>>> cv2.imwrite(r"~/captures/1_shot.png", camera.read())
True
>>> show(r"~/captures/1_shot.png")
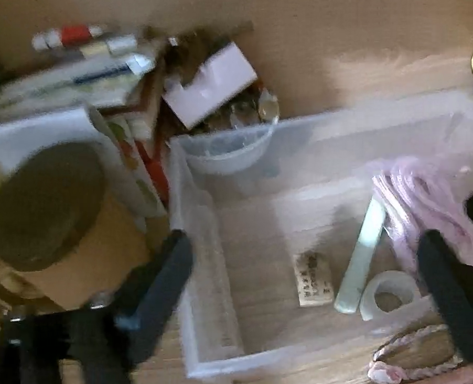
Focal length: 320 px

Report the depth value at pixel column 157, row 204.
Roughly 28.3 centimetres.
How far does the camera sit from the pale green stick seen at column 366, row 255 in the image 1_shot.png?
Looks like 21.3 centimetres.
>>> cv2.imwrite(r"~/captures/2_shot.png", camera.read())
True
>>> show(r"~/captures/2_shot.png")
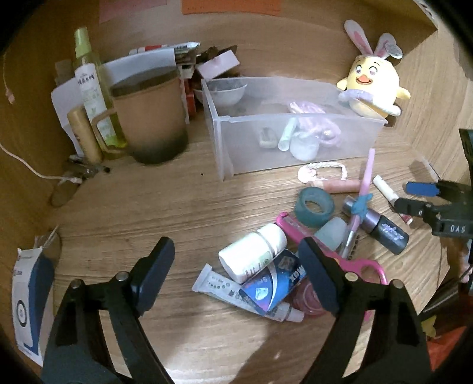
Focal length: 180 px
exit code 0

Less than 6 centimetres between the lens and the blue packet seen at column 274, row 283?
No.
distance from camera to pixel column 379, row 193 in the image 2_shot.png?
Looks like 19.3 centimetres.
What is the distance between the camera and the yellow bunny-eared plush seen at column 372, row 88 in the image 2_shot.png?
That's 27.7 centimetres.
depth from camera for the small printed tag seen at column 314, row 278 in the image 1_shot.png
Maybe 21.4 centimetres.
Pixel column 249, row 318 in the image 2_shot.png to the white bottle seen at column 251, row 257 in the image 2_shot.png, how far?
Just about 5.1 centimetres.
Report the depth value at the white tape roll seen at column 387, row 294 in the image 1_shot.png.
Close to 19.2 centimetres.
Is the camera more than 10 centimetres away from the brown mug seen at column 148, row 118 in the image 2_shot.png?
Yes.
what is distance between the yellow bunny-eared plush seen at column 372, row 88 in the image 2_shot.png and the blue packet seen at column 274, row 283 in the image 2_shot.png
Roughly 44.5 centimetres.
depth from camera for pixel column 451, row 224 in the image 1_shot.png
20.3 centimetres from the camera.
